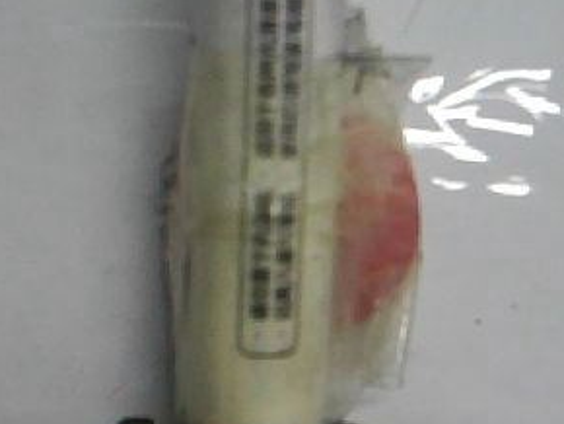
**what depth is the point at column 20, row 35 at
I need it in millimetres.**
114 millimetres

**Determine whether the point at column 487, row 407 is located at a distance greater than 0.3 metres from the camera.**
nope

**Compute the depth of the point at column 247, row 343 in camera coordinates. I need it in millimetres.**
94 millimetres

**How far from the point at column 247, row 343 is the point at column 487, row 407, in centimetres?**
4.8 centimetres

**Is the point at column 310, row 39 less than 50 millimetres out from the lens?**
nope

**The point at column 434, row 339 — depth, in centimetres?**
12.7 centimetres

